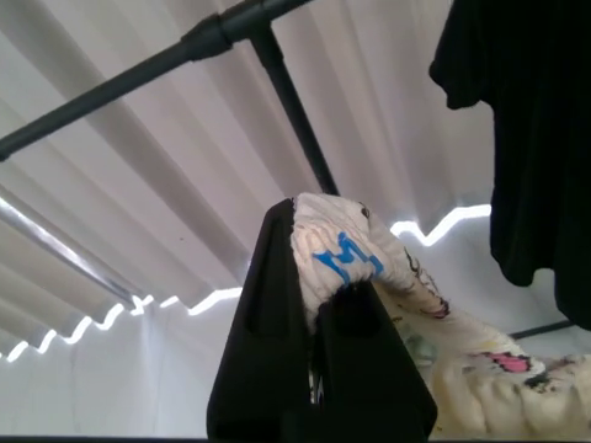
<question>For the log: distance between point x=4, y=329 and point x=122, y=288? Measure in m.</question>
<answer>0.6</answer>
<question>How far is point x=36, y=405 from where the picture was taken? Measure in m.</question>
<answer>1.6</answer>
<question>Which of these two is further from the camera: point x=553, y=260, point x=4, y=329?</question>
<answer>point x=4, y=329</answer>
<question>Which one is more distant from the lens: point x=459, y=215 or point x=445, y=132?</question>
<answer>point x=459, y=215</answer>
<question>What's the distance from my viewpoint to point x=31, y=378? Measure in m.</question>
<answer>1.6</answer>
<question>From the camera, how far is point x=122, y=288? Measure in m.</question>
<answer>1.6</answer>
